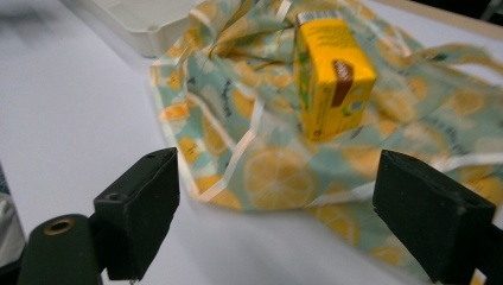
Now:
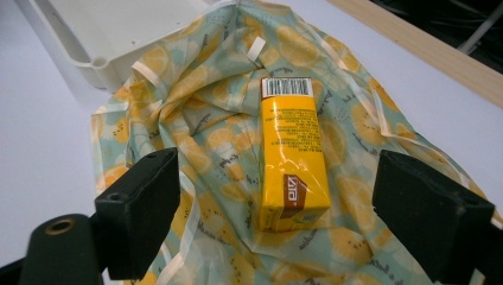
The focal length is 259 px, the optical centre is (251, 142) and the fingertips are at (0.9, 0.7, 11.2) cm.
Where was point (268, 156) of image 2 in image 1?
[316, 53]
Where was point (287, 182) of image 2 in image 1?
[336, 65]
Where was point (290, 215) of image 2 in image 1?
[339, 101]
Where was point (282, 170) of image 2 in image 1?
[330, 59]
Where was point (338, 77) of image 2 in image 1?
[358, 22]
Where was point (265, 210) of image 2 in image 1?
[319, 94]
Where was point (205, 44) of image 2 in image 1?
[244, 1]
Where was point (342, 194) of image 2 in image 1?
[378, 102]
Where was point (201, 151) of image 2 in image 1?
[252, 73]
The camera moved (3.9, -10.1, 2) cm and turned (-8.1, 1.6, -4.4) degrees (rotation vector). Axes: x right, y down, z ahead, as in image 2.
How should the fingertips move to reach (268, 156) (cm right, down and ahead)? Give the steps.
Same point in image 1: (316, 53)
Lens distortion: small
Corrected for the turn = (316, 53) rotated by (8.1, -1.6, 4.4) degrees = (320, 16)
Disparity in y = 16 - 156 = -140 px
Pixels from centre = 16 - 142 = -126 px
Depth = (focal length × move down - pixels from centre × move ahead) / disparity = (259 × (-10.1) - (-126) × 2) / (-140) = (-2615.9 - (-252)) / (-140) = -2363.9 / (-140) = 16.9 cm
Right of the camera = (x - centre x) × depth / focal length = (268 - 251) × 16.9 / 259 = 1.1 cm
Down from the camera = (y - centre y) × depth / focal length = (156 - 142) × 16.9 / 259 = 0.9 cm
From the fingertips = (right, down, depth) - fingertips = (1.1, 0.9, 16.9) - (0.9, 0.7, 11.2) = (0.2, 0.2, 5.7) cm
Would the fingertips close on that exact spot? no
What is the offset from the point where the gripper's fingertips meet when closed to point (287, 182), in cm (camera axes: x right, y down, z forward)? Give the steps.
Same point in image 1: (336, 65)
Lens distortion: small
Corrected for the turn = (336, 65) rotated by (8.1, -1.6, 4.4) degrees = (340, 31)
Disparity in y = 31 - 182 = -151 px
Pixels from centre = 31 - 142 = -111 px
Depth = (focal length × move down - pixels from centre × move ahead) / disparity = (259 × (-10.1) - (-111) × 2) / (-151) = (-2615.9 - (-222)) / (-151) = -2393.9 / (-151) = 15.9 cm
Right of the camera = (x - centre x) × depth / focal length = (287 - 251) × 15.9 / 259 = 2.2 cm
Down from the camera = (y - centre y) × depth / focal length = (182 - 142) × 15.9 / 259 = 2.5 cm
From the fingertips = (right, down, depth) - fingertips = (2.2, 2.5, 15.9) - (0.9, 0.7, 11.2) = (1.3, 1.8, 4.7) cm
Would the fingertips close on that exact spot? no
